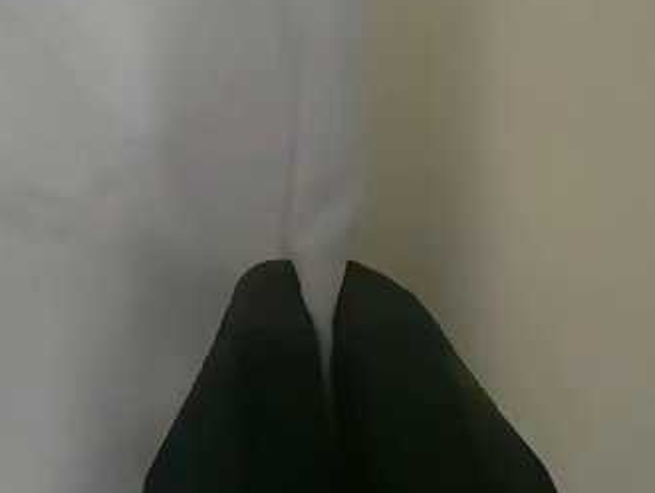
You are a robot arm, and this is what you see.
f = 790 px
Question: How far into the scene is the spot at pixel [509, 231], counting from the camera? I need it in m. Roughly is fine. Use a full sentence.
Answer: The z-distance from the camera to the spot at pixel [509, 231] is 0.11 m.

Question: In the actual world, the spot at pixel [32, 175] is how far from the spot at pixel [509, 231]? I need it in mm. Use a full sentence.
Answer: The 3D distance between the spot at pixel [32, 175] and the spot at pixel [509, 231] comes to 67 mm.

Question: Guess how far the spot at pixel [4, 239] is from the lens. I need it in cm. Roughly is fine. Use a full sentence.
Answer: The distance between the lens and the spot at pixel [4, 239] is 10 cm.

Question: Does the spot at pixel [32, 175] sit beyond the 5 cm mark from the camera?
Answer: yep

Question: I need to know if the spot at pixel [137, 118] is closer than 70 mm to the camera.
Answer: nope

